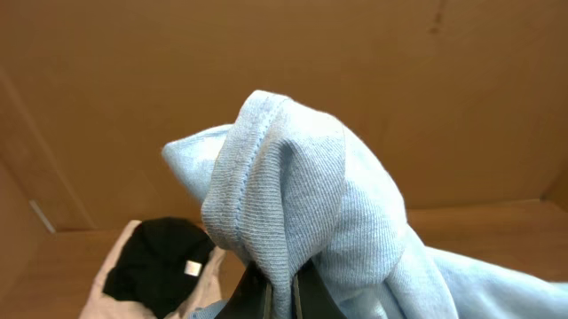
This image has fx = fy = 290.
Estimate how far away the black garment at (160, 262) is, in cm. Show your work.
Real span ≈ 19.8 cm
Opposite edges: (139, 301), (184, 220)
Span in the image = √((184 - 139)² + (301 - 220)²) = 93 px
Distance from the camera = focal length × real span / span in the image = 290 × 19.8 / 93 = 61.7 cm
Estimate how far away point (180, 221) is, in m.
0.711
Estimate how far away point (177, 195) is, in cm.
78.3
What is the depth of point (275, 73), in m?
0.618
